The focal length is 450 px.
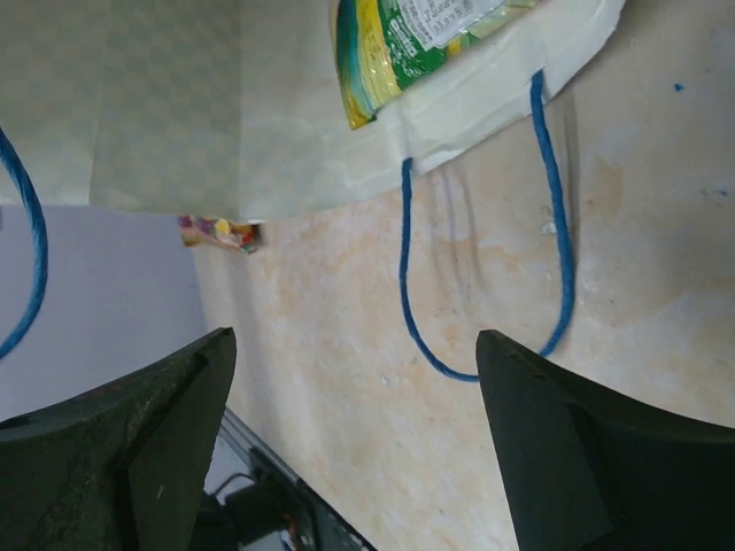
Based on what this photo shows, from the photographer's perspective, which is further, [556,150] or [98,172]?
[98,172]

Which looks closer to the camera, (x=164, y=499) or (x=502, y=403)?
(x=164, y=499)

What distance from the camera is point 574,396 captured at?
0.092m

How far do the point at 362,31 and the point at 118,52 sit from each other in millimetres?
136

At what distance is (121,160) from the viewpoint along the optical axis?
23.0 cm

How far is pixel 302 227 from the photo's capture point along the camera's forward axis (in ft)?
1.218

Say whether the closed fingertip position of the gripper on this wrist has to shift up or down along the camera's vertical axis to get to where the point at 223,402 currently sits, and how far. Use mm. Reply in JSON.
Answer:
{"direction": "down", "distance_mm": 19}

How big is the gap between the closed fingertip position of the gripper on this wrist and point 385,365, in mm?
165

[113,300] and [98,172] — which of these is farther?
[113,300]

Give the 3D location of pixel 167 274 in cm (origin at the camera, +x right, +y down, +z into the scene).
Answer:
(-34.0, -0.8, 76.1)

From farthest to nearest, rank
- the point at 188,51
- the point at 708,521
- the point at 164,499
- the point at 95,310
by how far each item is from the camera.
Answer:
1. the point at 95,310
2. the point at 188,51
3. the point at 164,499
4. the point at 708,521

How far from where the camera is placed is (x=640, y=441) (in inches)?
2.57

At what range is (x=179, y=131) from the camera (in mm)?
249

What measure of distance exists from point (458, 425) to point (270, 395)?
1.085 ft

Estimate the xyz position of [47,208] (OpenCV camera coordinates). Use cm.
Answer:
(-48.0, -10.7, 66.8)

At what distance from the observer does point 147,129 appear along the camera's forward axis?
0.786 ft

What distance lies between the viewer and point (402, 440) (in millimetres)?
309

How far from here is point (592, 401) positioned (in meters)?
0.089

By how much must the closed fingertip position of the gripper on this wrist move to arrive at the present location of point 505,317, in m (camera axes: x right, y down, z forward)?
(0.069, -0.002, 0.062)

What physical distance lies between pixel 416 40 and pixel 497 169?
0.065m

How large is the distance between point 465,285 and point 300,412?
0.294m

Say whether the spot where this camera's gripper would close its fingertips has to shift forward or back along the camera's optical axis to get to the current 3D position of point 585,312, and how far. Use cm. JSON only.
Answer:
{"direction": "forward", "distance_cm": 2.8}

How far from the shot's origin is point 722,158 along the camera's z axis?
0.131 meters

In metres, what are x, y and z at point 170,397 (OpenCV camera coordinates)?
(-0.044, 0.027, 0.100)

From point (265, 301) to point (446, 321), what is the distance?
0.278 metres

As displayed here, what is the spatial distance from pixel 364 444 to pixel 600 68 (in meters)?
0.300

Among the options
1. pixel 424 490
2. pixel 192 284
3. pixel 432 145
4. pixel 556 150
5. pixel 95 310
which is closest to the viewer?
pixel 556 150
